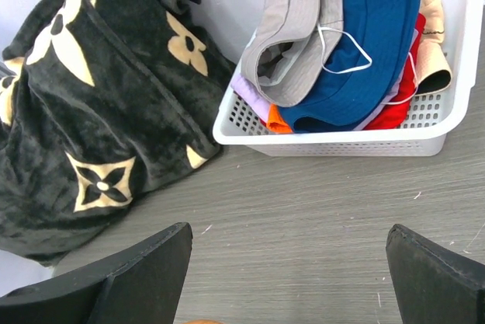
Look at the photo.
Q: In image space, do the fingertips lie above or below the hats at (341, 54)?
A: Below
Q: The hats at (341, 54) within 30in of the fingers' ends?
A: Yep
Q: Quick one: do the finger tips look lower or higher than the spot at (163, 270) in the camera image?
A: Higher
